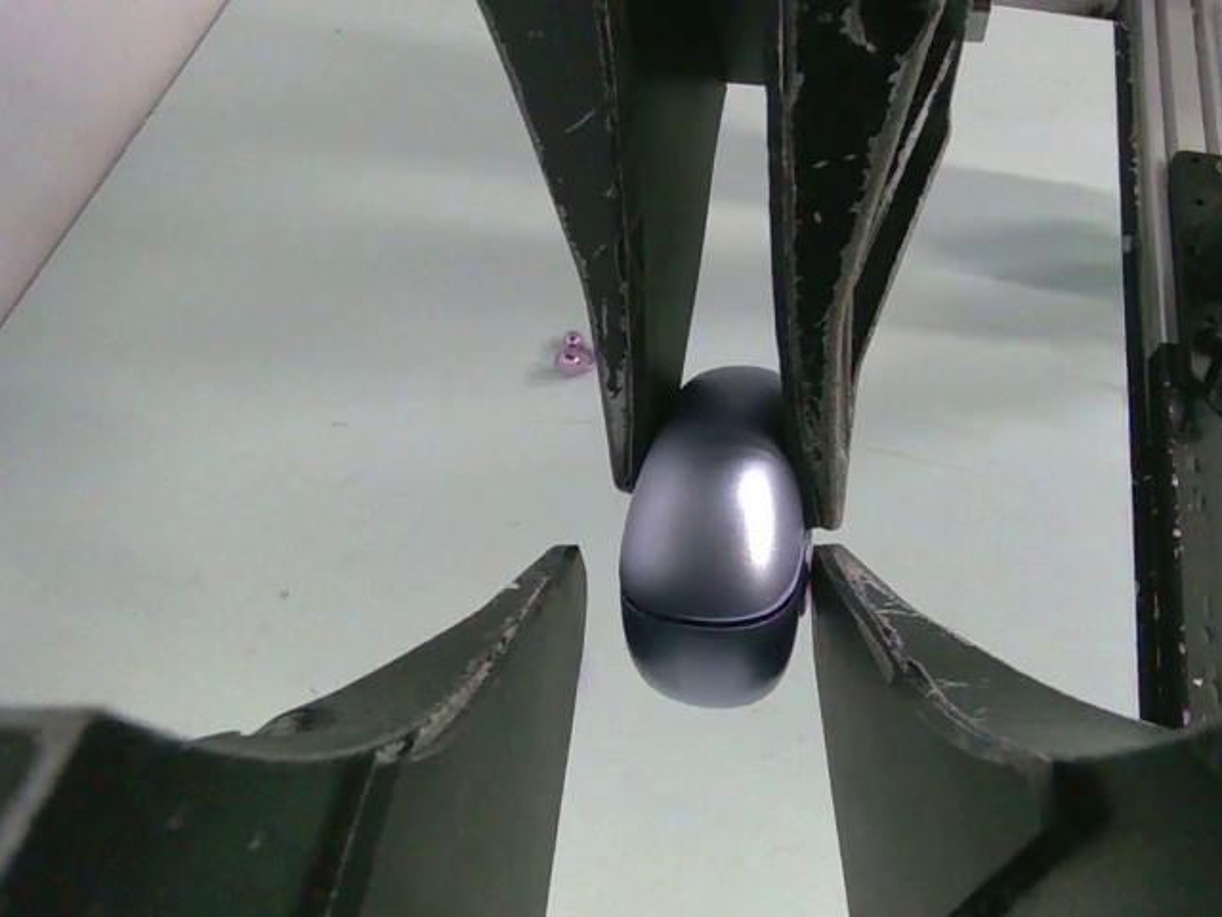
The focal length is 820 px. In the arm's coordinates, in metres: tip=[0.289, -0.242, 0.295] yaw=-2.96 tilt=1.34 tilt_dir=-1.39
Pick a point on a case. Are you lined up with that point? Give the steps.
Case: at (715, 554)
Going straight down, the gripper lands at: (695, 564)
Offset right in the picture ≈ 0.003 m
Offset up in the picture ≈ -0.010 m
Picture right, in the arm's axes = (cos(yaw), sin(yaw)) = (cos(-2.96), sin(-2.96)) = (-0.984, -0.181)
Picture up, in the arm's axes = (-sin(yaw), cos(yaw)) = (0.181, -0.984)
Move = offset right * picture right + offset up * picture up = 0.003 * (-0.984, -0.181) + (-0.010) * (0.181, -0.984) = (-0.005, 0.009) m
Goal = tip + move = (0.289, -0.242) + (-0.005, 0.009) = (0.284, -0.233) m
Length of the move = sqrt((-0.005)^2 + 0.009^2) = 0.010 m
Lined up (within 0.02 m)? 0.010 < 0.02, so yes
